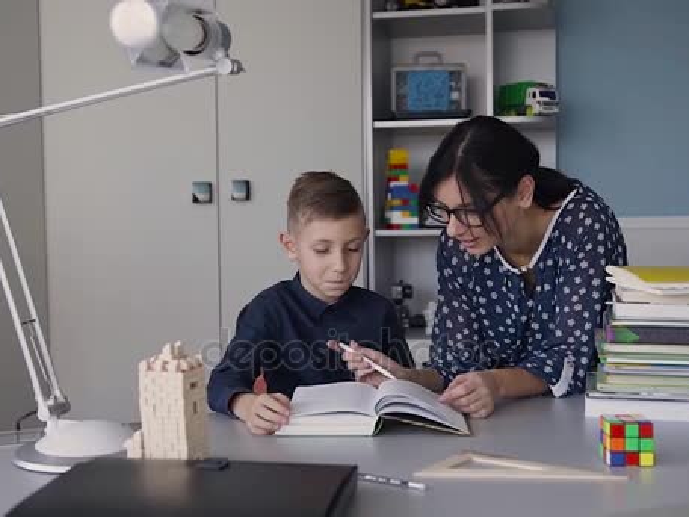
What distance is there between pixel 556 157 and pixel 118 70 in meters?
1.49

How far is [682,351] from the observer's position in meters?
1.26

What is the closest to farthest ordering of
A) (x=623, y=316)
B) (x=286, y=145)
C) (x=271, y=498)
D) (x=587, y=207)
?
(x=271, y=498) → (x=623, y=316) → (x=587, y=207) → (x=286, y=145)

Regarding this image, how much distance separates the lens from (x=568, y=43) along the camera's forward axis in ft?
10.0

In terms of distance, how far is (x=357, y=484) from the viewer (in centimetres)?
96

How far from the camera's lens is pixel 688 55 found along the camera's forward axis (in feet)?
9.89

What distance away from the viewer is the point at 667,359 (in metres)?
1.26

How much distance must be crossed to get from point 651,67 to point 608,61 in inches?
5.7

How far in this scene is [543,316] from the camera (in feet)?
5.37

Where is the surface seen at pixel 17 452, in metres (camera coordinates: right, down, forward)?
(-0.40, 0.24, 1.11)

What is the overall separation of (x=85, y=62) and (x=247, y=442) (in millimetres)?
2157

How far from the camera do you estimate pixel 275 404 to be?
3.98 feet

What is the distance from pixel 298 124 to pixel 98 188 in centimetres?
70

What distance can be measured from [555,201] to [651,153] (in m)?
1.53

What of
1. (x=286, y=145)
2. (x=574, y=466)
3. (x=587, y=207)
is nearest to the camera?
(x=574, y=466)

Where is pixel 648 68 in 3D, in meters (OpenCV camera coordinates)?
(1.02, -0.63, 3.03)

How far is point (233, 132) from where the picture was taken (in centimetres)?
291

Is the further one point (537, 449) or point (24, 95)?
point (24, 95)

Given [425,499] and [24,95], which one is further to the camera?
[24,95]

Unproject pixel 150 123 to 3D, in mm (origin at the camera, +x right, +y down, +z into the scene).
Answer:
(-629, -438, 2945)

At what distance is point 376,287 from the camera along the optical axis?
2916 mm

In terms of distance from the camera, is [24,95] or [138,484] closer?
[138,484]

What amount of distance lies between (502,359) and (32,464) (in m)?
0.93
